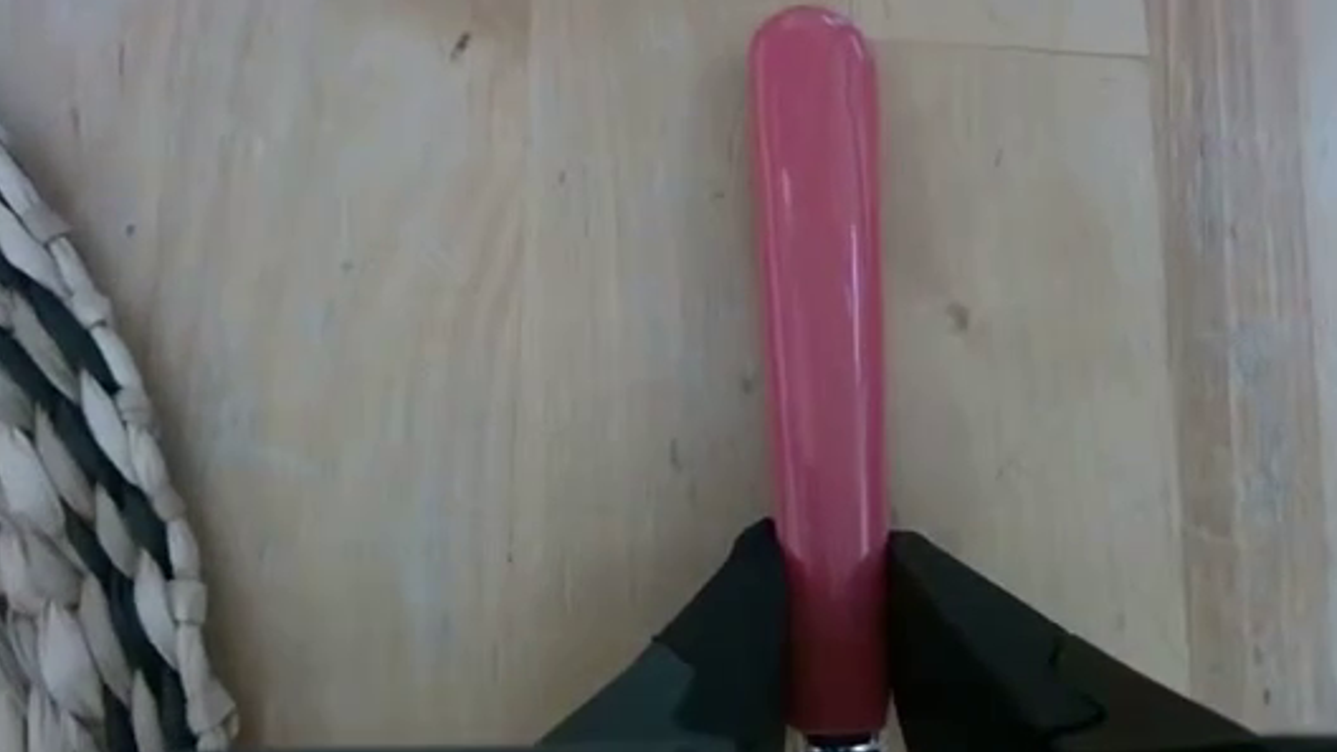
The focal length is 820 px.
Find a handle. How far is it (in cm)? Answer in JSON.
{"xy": [819, 335], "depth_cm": 9.9}
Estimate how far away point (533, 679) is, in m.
0.103
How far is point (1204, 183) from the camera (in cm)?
11.9
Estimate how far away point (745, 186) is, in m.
0.111
